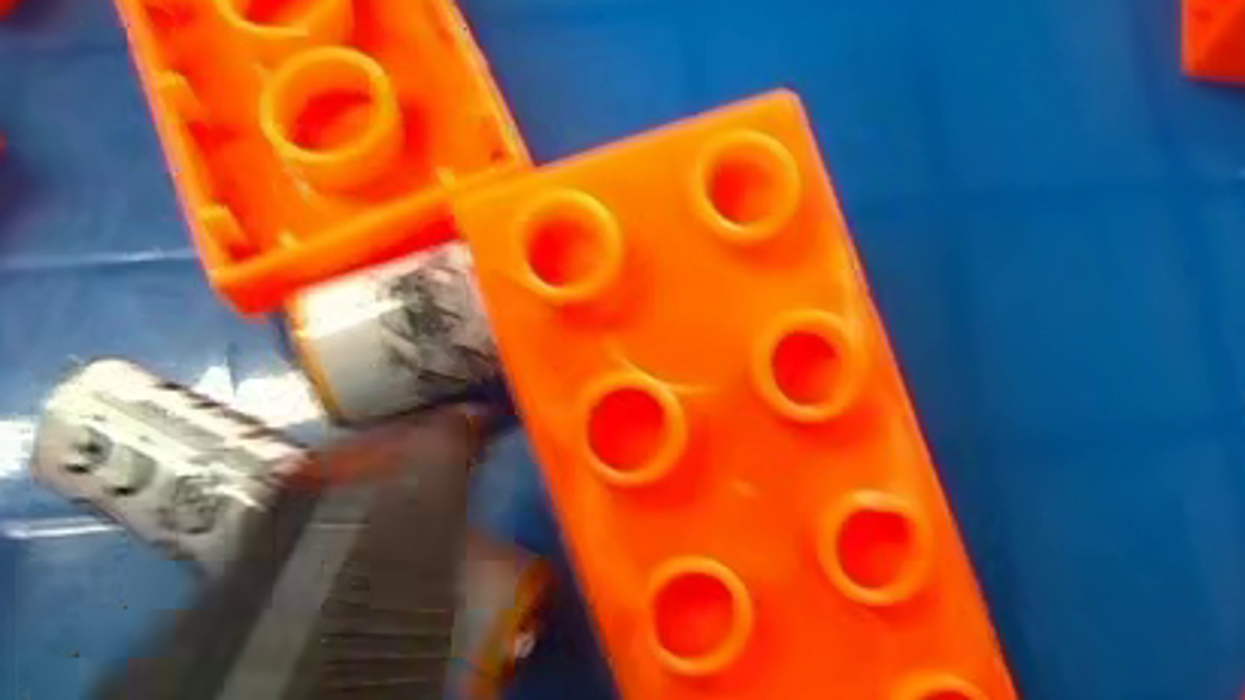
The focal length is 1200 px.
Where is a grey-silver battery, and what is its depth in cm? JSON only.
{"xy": [174, 465], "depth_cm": 10.3}
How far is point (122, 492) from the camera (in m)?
0.104
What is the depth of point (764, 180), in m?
0.103
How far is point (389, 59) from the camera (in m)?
0.124
